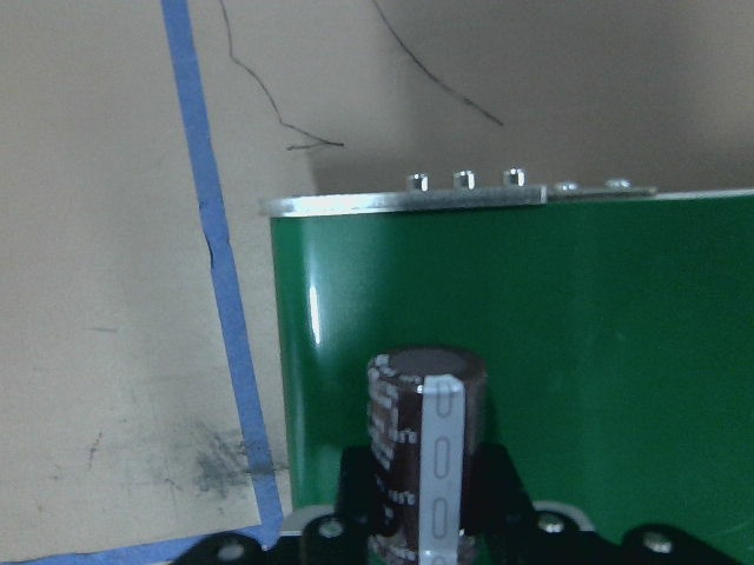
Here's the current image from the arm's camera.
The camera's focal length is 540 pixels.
(1) At what distance from the camera does the capacitor seen at <425, 389> appear? Measure in inches.
Solution: ~5.3 in
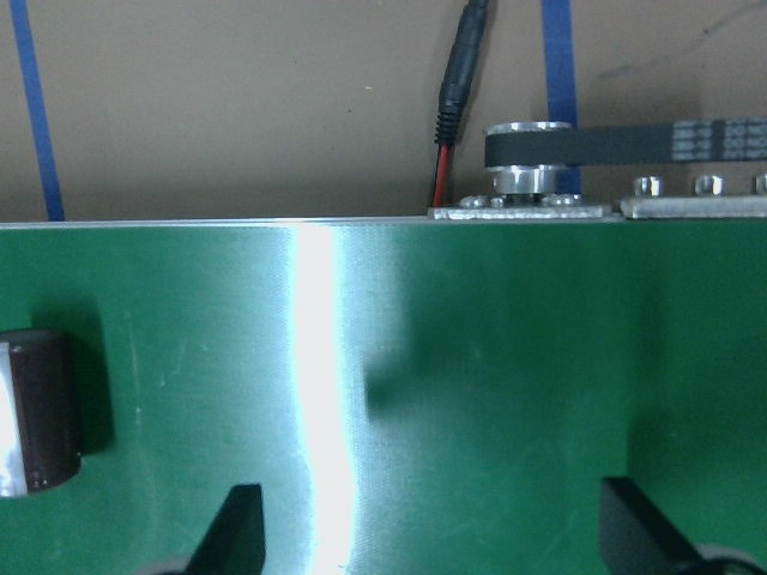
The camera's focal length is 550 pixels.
(2) At what distance from the camera does the capacitor seen at <41, 436> appear? Measure in inches.
Solution: ~7.6 in
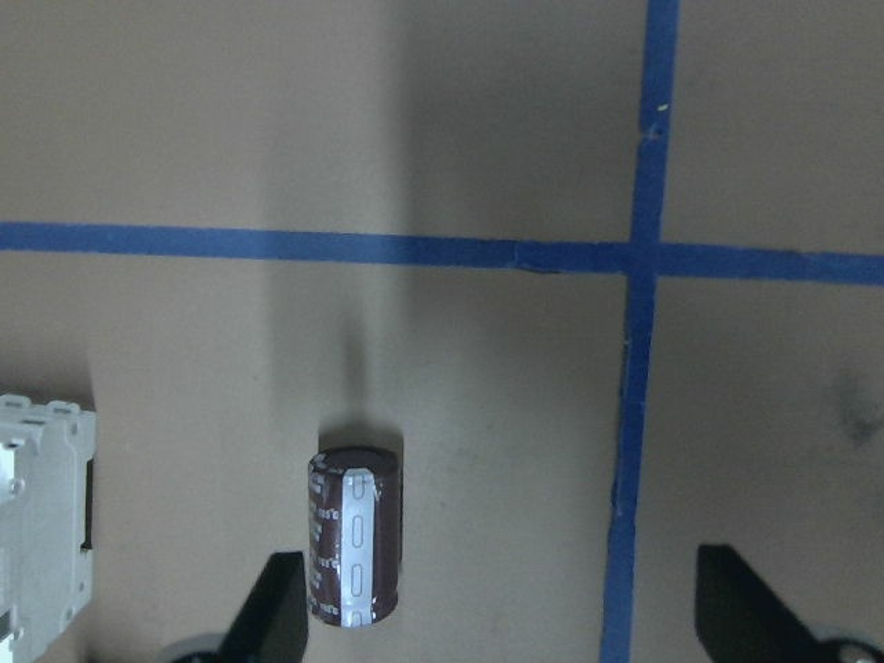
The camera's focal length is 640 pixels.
(3) At what distance from the camera does the capacitor seen at <354, 479> appear? Measure in inches.
Solution: ~7.9 in
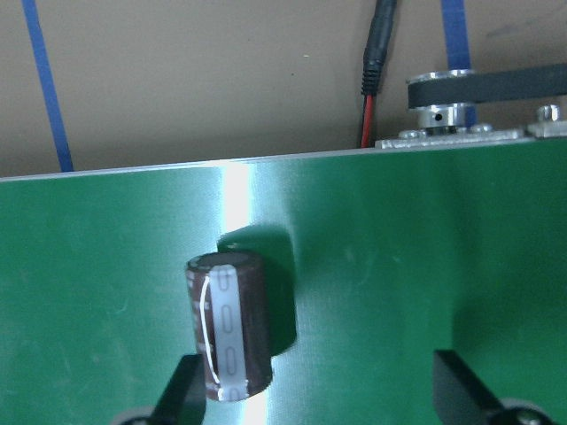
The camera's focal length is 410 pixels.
(4) At what distance from the camera does the capacitor seen at <227, 291> appear? Measure in inches.
Solution: ~6.0 in
